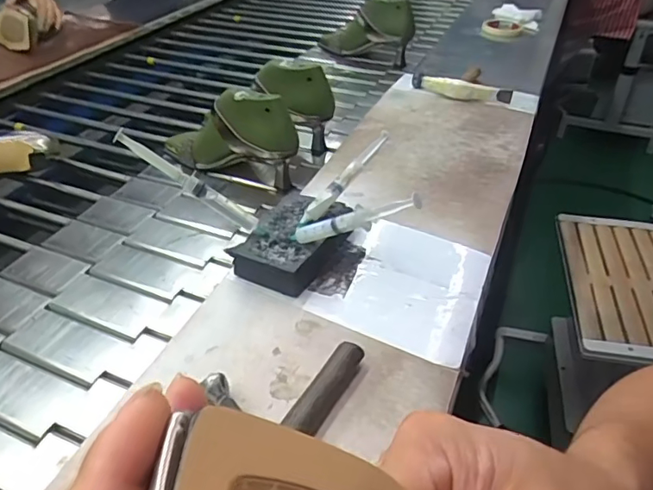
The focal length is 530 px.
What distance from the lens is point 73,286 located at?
620 millimetres

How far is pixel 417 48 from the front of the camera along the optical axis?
1.277 metres

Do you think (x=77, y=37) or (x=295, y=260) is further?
(x=77, y=37)

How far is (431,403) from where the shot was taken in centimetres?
43.6

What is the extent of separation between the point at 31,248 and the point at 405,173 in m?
0.498

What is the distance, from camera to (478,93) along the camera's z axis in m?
0.901

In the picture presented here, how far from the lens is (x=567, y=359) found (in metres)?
1.135

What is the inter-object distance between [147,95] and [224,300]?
72.2 centimetres

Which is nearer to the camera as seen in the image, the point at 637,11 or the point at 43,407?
the point at 43,407

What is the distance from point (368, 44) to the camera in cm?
121.1

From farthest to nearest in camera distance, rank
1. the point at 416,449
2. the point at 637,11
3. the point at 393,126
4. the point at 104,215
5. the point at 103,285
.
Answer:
the point at 637,11 > the point at 393,126 > the point at 104,215 > the point at 103,285 > the point at 416,449

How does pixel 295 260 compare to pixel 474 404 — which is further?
pixel 474 404

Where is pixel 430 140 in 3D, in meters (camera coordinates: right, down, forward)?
(0.156, -0.156, 0.787)

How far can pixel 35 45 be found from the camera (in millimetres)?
1130

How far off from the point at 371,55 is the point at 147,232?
764 millimetres

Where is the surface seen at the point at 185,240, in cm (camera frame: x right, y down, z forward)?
(-18.5, -0.6, 69.0)

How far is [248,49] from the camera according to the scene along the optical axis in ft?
4.364

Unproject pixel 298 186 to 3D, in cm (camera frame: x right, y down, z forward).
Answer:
(-4.3, -8.9, 80.5)

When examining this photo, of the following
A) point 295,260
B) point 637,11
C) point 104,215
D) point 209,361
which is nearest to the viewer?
point 209,361

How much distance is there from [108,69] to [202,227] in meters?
0.703

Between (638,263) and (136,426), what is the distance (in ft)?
3.461

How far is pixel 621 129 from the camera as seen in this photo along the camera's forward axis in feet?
7.213

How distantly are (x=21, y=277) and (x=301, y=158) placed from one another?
460 mm
